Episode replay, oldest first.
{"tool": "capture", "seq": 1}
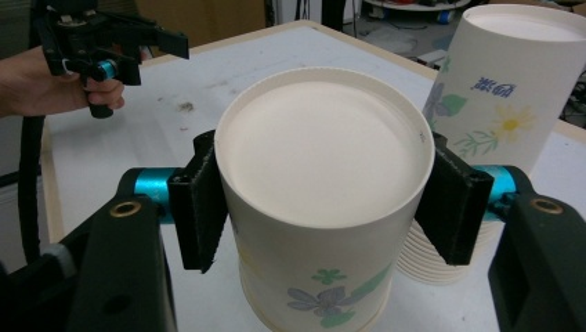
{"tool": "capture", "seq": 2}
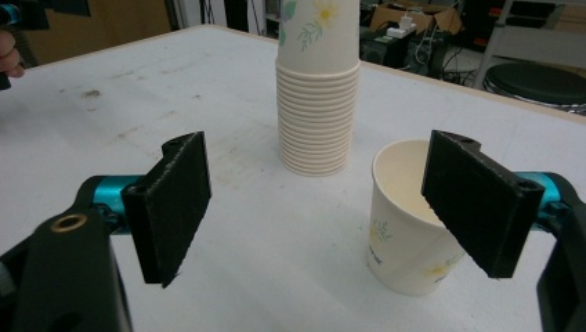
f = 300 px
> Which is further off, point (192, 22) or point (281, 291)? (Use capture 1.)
point (192, 22)
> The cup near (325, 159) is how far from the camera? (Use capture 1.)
0.084 metres
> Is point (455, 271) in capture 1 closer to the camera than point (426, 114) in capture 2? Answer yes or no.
yes
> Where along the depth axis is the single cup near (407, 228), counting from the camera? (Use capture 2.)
0.153 metres
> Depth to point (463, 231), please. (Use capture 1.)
0.079 metres
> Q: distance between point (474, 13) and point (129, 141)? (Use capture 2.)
2.922 metres
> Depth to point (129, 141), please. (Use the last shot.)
0.335 metres
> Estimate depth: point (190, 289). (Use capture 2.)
0.198 metres
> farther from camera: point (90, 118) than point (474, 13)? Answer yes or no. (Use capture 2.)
no
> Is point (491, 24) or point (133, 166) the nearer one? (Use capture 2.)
point (133, 166)
